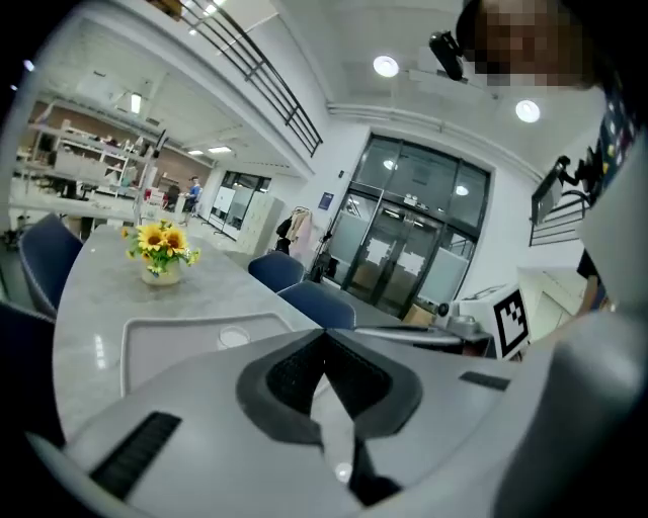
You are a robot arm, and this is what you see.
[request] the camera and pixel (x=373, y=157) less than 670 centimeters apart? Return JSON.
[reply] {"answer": true}
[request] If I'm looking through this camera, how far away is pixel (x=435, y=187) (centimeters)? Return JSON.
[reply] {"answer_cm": 321.0}
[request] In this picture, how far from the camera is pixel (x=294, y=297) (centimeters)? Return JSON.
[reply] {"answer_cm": 67.9}
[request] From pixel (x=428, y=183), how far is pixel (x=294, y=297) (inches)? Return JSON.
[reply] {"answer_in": 172.7}
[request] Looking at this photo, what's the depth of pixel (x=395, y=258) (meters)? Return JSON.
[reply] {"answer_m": 3.501}
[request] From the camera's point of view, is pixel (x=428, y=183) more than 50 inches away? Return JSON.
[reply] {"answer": true}
